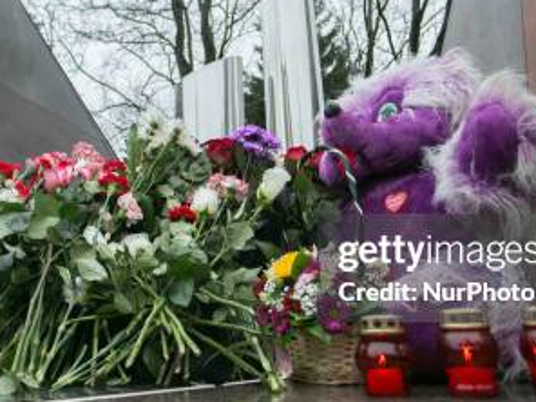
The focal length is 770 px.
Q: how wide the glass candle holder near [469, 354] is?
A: about 6.4 cm
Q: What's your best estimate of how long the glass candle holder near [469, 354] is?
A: about 10.4 cm
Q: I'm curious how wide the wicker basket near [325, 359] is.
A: about 8.9 cm
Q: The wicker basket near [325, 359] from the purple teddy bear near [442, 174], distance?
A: about 31.9 cm
